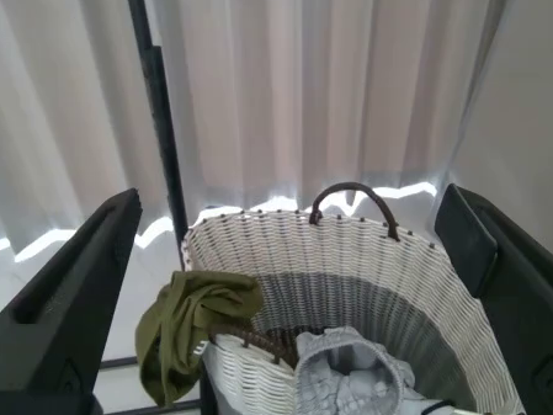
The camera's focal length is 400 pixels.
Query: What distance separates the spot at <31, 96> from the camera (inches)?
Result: 44.3 inches
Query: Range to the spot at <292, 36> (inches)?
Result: 47.1 inches
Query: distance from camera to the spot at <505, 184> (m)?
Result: 1.114 meters
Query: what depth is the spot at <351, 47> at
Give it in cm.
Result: 124.5 centimeters
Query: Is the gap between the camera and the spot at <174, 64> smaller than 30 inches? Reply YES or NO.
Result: NO
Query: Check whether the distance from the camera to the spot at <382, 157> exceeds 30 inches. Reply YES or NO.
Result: YES
